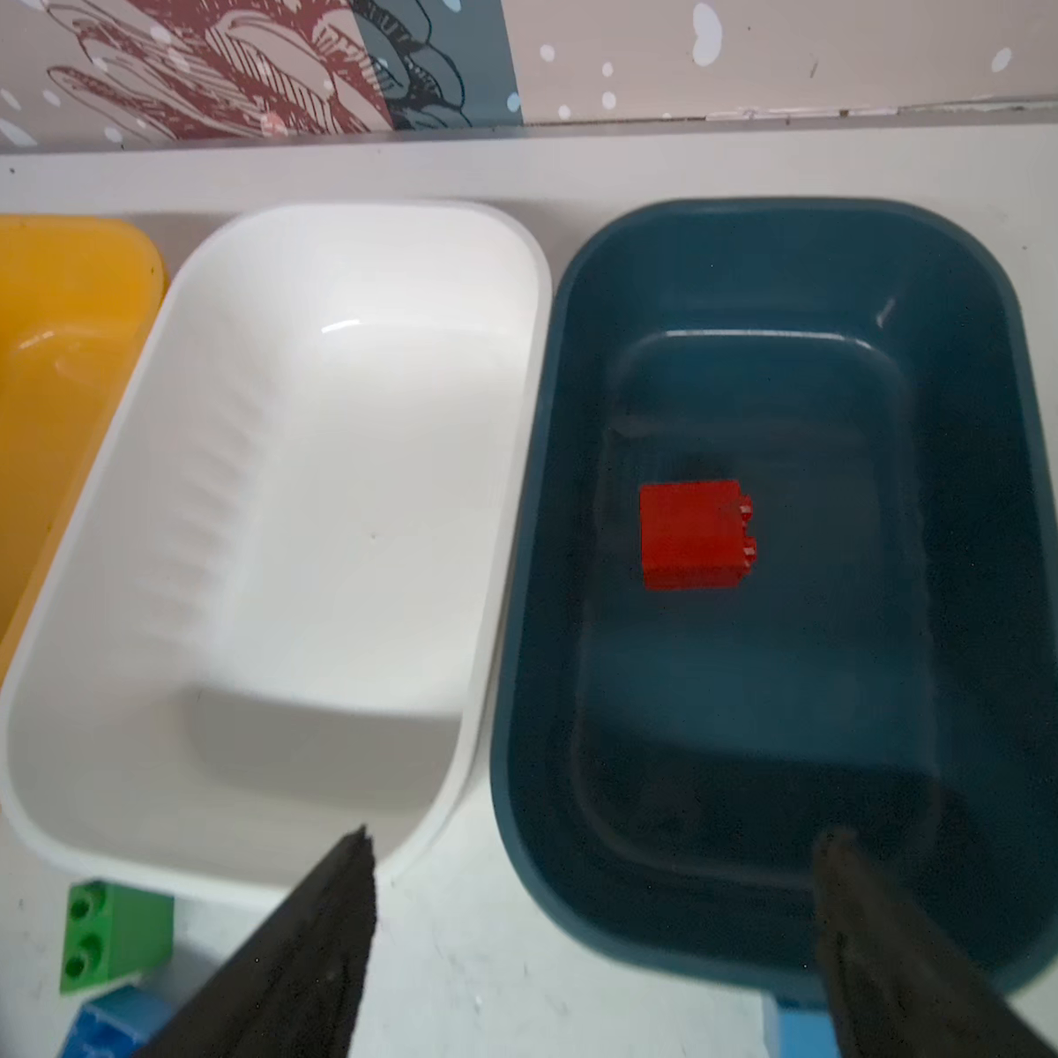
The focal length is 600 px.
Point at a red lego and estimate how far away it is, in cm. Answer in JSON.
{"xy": [696, 536], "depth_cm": 22.2}
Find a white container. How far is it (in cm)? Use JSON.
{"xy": [322, 512], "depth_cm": 27.4}
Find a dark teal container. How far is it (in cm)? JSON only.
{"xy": [1039, 459], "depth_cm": 18.6}
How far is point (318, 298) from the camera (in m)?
0.289
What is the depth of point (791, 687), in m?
0.231
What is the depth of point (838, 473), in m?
0.257
